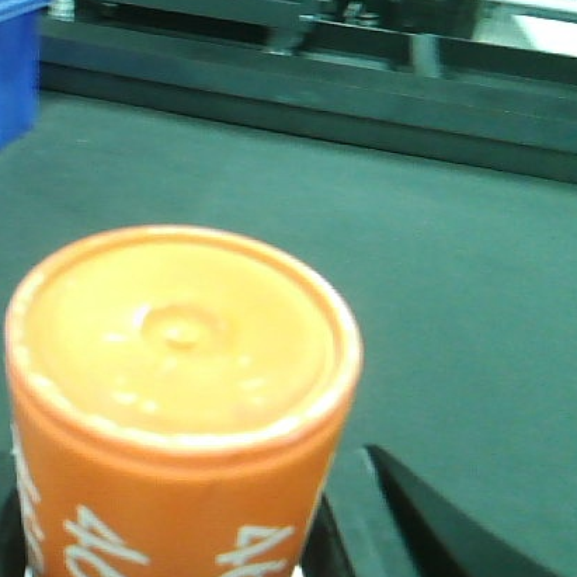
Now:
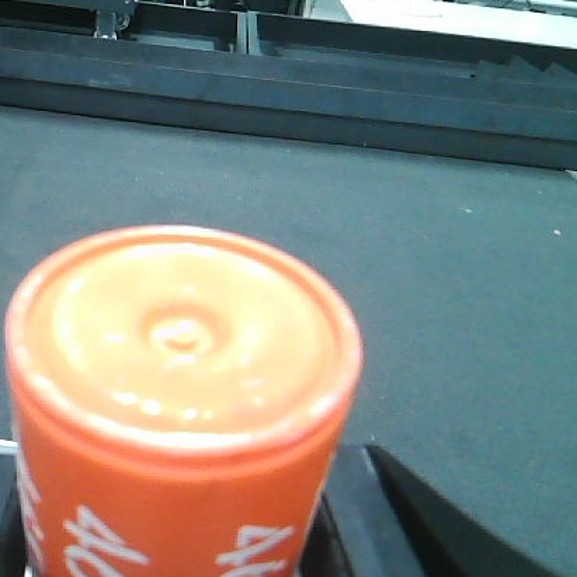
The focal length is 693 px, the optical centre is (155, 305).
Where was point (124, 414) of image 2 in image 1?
moved
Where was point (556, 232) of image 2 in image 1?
out of view
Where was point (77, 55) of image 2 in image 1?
[267, 71]
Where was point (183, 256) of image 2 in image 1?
moved
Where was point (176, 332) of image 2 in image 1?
moved
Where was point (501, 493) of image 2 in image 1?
out of view
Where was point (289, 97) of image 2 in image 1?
[484, 124]
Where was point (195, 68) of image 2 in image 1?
[386, 89]
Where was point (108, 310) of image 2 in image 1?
moved
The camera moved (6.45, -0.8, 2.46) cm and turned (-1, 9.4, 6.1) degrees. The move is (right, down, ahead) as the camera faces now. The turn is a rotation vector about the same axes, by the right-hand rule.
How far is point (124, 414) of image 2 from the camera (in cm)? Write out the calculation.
In image 1: it moved, so can't triangulate
Depth ~ 7.5 cm
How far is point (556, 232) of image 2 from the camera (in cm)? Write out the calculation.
In image 1: out of view, so can't triangulate
Depth ~ 78.3 cm
